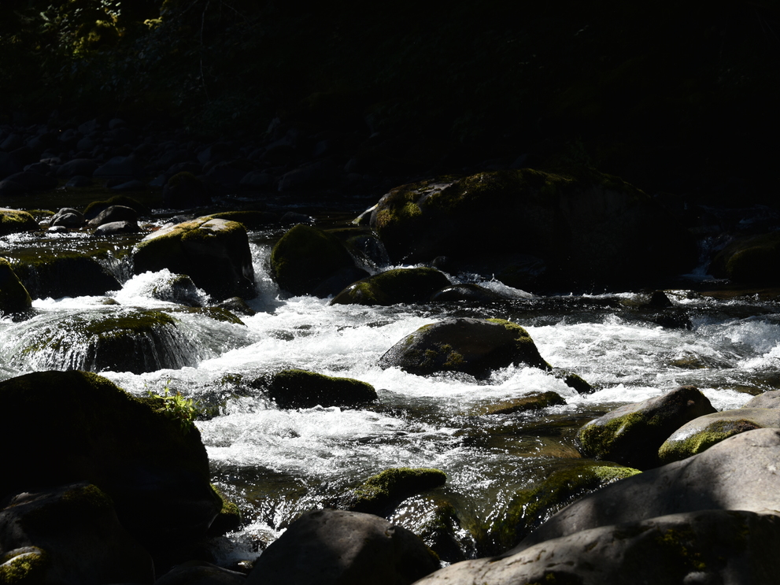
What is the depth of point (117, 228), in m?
21.93
